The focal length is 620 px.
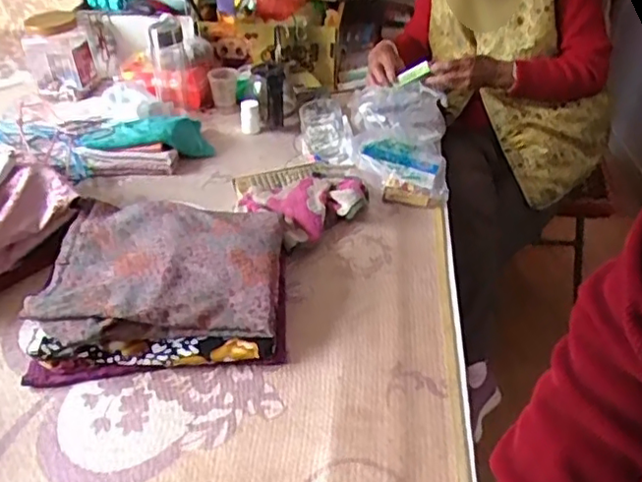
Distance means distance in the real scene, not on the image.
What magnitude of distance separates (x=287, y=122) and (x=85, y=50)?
606mm

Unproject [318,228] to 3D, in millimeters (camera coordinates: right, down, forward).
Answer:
(-5, -20, 1001)

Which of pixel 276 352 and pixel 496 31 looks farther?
pixel 496 31

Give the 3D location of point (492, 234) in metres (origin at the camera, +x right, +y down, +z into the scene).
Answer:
(0.353, -0.013, 1.286)

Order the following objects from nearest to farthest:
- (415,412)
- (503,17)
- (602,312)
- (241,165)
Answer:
(602,312) → (415,412) → (241,165) → (503,17)

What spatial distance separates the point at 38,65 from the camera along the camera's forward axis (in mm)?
1779

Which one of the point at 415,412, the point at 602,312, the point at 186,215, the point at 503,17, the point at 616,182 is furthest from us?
the point at 616,182

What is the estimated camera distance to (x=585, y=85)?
128.5cm

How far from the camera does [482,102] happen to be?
1364mm

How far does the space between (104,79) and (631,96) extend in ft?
5.327

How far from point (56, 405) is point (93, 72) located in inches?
41.12

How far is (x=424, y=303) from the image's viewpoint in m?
0.884

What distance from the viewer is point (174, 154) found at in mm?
1177

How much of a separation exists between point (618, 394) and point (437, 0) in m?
1.172

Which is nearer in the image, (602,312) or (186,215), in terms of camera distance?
(602,312)

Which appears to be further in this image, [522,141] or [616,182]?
[616,182]

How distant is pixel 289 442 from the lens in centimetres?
70.8

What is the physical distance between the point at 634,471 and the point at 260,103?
1065 mm

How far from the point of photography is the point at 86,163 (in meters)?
1.159

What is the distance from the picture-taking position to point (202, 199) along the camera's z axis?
1.116 metres

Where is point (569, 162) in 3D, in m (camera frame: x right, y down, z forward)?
(0.539, -0.169, 1.352)

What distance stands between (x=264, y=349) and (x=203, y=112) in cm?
73.3

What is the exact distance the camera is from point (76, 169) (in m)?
1.151
